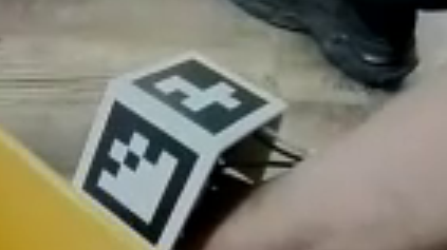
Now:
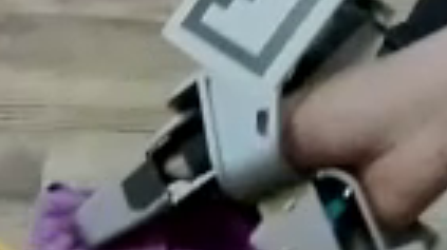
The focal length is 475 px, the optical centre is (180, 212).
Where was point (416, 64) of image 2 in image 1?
moved
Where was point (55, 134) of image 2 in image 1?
hidden
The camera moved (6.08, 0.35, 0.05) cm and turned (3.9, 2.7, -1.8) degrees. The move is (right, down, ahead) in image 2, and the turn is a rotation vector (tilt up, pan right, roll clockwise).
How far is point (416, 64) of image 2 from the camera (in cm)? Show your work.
In image 1: it moved, so can't triangulate
Estimated depth ≈ 17.9 cm
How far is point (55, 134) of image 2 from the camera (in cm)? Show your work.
In image 1: hidden, so can't triangulate
Estimated depth ≈ 49.8 cm
